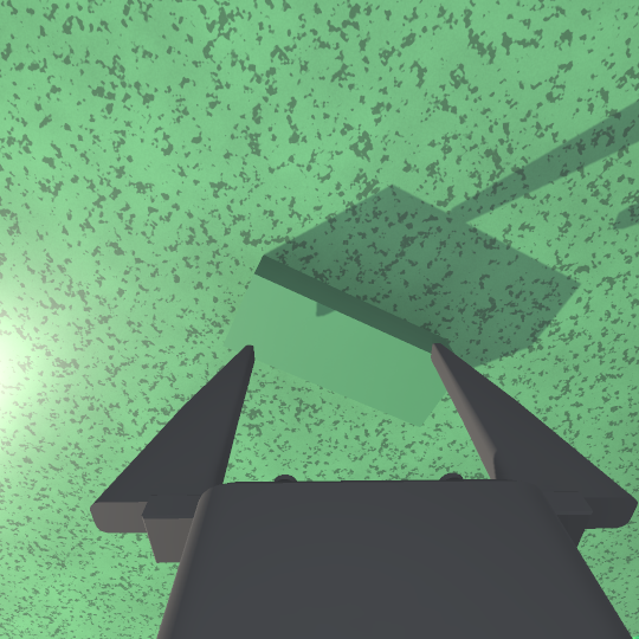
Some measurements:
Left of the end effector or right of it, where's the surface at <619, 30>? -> The answer is right.
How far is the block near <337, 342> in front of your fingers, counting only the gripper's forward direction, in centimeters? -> Close to 1.3 cm.
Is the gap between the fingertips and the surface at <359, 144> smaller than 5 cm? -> no
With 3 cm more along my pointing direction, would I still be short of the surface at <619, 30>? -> yes
